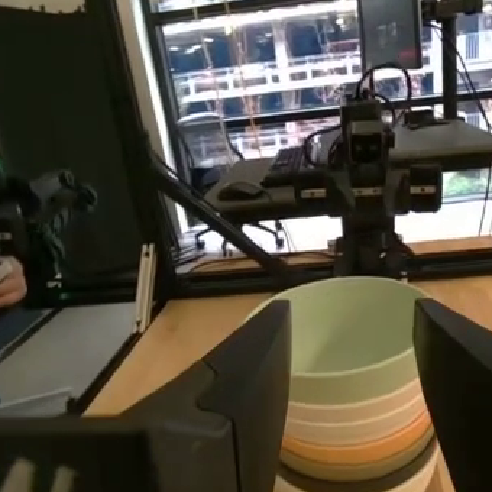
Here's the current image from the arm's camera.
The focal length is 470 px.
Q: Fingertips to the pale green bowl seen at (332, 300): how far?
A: ~0.316 metres.
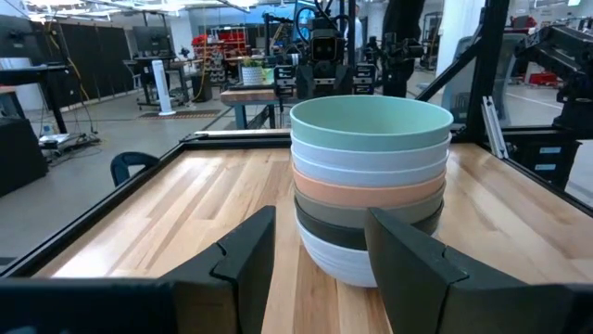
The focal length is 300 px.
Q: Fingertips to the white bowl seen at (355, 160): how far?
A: ~0.130 metres.
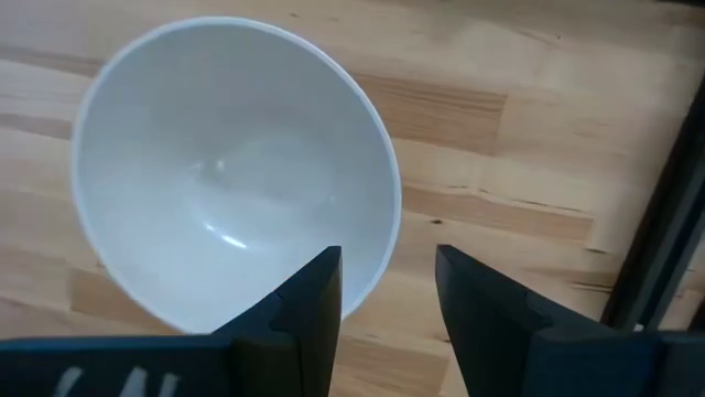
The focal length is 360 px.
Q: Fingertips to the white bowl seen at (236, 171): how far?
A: ~0.158 metres.
